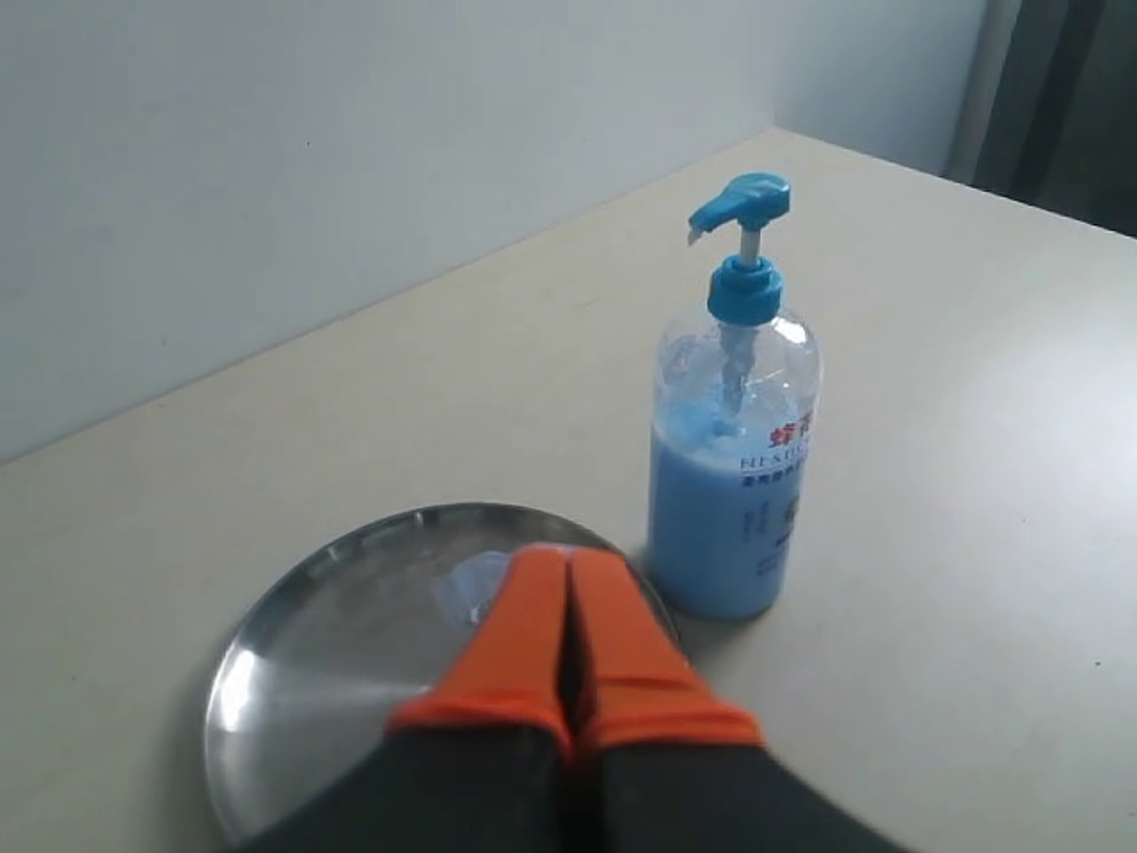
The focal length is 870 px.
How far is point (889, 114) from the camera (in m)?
1.29
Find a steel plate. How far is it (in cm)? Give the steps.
Position in the image: (304, 692)
Endpoints: (204, 769), (512, 505)
Size in the image = √((512 - 204)² + (769 - 505)²) = 406 px
Physical size ≈ 22.7 cm
Distance from the camera = focal length · physical size / size in the image = 870 · 22.7 / 406 = 48.6 cm
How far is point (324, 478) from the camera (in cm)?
61.9
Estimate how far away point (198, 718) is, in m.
0.47
